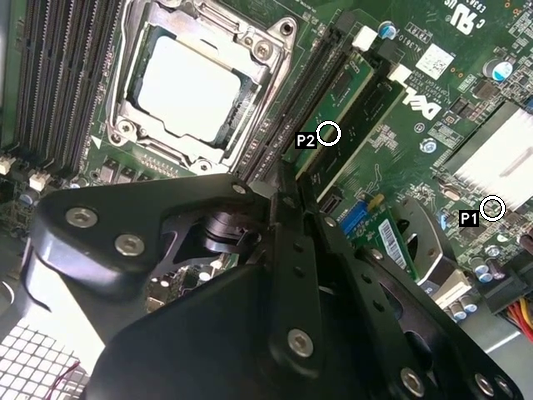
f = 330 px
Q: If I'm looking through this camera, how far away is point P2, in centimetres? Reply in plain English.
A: Relative to the camera, point P2 sits at a depth of 15.0 centimetres.
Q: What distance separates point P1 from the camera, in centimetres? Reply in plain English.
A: In camera coordinates, point P1 has a depth of 18.9 centimetres.
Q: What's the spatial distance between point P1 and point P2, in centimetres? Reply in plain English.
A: The real-world distance between point P1 and point P2 is approximately 11.6 centimetres.
